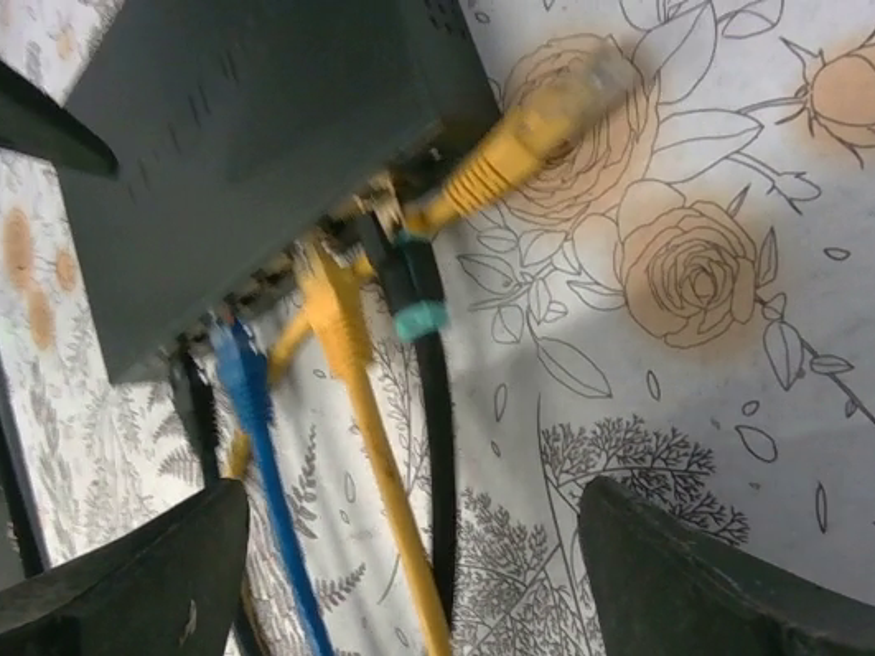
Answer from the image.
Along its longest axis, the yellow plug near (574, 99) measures 5.6 cm.
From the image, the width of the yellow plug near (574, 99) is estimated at 1.3 cm.
